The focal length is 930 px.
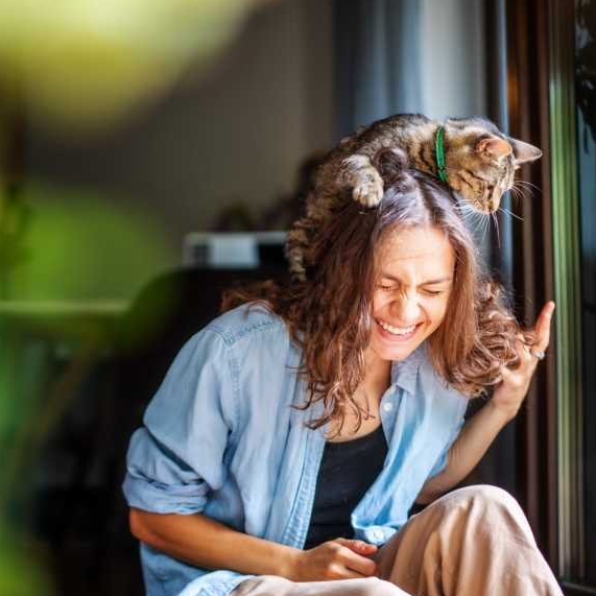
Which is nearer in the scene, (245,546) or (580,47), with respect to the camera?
(245,546)

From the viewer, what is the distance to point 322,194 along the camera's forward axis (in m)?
1.39

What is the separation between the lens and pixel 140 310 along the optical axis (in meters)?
2.25

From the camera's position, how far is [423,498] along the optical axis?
140cm

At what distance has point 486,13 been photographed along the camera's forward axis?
1.83 metres

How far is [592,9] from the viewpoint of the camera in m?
1.55

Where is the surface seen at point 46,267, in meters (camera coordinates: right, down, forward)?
(-1.19, -0.14, 4.43)

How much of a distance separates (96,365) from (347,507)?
76.5 inches

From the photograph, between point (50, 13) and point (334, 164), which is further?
point (50, 13)

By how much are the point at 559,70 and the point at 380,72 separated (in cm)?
118

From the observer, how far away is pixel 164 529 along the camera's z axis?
1.20 m

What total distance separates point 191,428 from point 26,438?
7.18 feet

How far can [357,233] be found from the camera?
120cm

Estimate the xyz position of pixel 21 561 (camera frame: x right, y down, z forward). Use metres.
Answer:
(-0.79, 0.75, 2.67)

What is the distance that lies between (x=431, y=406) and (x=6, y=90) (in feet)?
12.2

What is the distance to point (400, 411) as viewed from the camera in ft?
4.28

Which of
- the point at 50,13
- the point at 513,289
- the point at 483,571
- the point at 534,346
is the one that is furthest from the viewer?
the point at 50,13

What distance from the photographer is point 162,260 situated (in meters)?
4.59

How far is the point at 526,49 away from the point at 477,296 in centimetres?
52

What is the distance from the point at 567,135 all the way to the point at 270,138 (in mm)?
2667

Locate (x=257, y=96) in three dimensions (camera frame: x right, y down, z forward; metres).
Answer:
(-0.18, -0.91, 4.20)

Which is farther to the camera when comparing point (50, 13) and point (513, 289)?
point (50, 13)

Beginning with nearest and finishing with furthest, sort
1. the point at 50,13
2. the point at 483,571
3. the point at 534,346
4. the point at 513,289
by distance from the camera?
the point at 483,571
the point at 534,346
the point at 513,289
the point at 50,13
